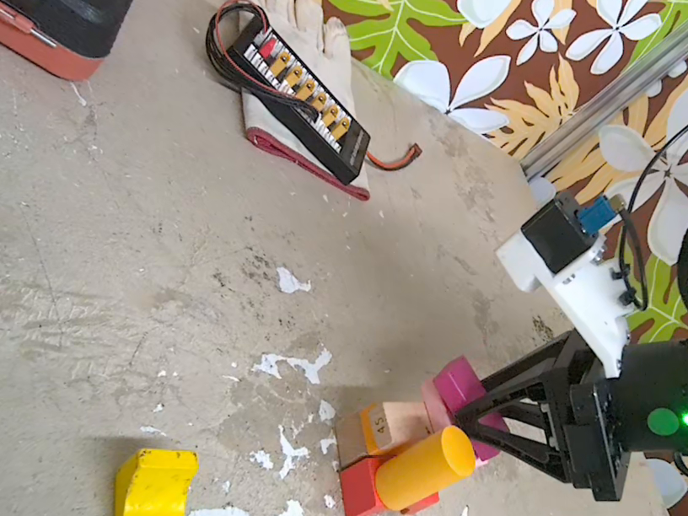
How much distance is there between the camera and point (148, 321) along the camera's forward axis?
35.1 centimetres

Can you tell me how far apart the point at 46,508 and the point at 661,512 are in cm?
68.8

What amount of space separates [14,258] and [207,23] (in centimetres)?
29.8

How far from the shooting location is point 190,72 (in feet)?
1.632

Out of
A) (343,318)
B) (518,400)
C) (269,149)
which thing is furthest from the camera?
(269,149)

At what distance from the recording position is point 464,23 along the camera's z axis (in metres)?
0.755

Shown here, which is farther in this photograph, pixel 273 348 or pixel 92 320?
pixel 273 348

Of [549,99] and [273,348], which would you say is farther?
[549,99]

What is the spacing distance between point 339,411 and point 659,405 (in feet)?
0.715

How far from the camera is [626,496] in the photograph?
1.997 feet

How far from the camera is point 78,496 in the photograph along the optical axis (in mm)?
278

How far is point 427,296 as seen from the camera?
1.805 ft

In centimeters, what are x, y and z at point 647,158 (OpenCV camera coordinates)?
(48.7, -15.1, 85.8)

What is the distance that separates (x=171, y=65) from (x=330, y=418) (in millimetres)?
282

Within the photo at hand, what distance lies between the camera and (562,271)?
28.2 centimetres

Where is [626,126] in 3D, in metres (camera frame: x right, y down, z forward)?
(0.469, -0.204, 0.898)

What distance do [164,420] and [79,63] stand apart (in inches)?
8.39

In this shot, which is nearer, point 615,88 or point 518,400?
point 518,400

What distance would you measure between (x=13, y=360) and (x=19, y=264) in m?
0.052

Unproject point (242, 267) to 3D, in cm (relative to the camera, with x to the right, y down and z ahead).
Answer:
(-6.7, 0.9, 41.8)

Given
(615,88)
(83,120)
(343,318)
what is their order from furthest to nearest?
(615,88) → (343,318) → (83,120)

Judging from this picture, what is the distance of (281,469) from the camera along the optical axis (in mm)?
347

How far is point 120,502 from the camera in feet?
0.915
